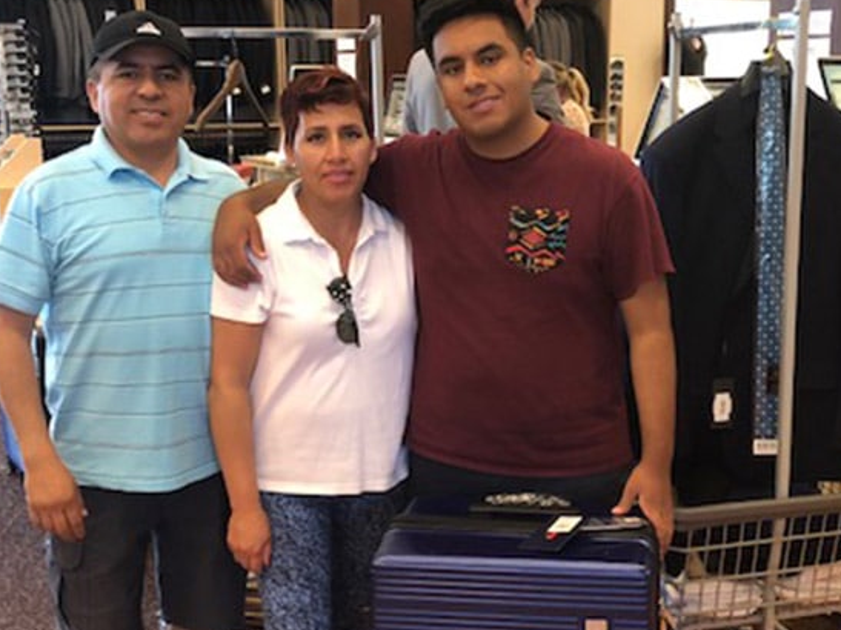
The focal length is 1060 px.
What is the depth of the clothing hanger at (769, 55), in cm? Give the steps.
Edges: (761, 21), (761, 92)
Real span ≈ 13.0 cm
Span in the image = 92 - 21 = 71 px
Depth = focal length · real span / span in the image = 1060 · 13.0 / 71 = 194.1 cm
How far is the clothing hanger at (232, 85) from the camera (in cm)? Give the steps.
Edges: (232, 38), (232, 123)
Real span ≈ 33.1 cm
Span in the image = 123 - 38 = 85 px
Depth = focal length · real span / span in the image = 1060 · 33.1 / 85 = 412.8 cm
